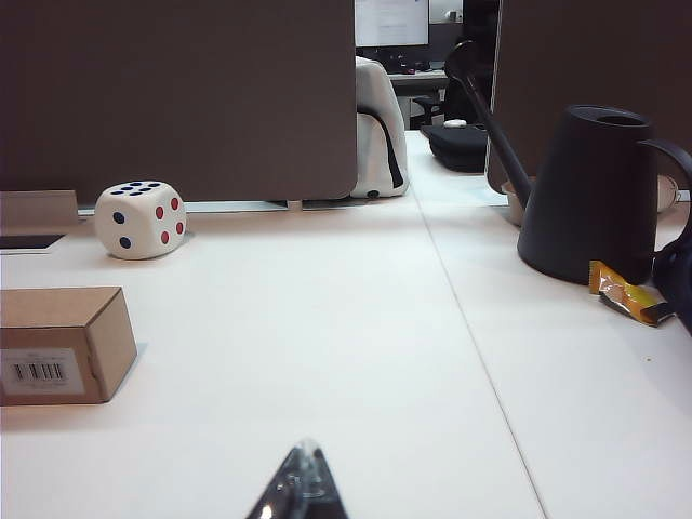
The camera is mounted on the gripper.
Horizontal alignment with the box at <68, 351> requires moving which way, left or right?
left
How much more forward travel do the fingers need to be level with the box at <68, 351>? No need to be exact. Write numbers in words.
one hundred ninety-nine millimetres
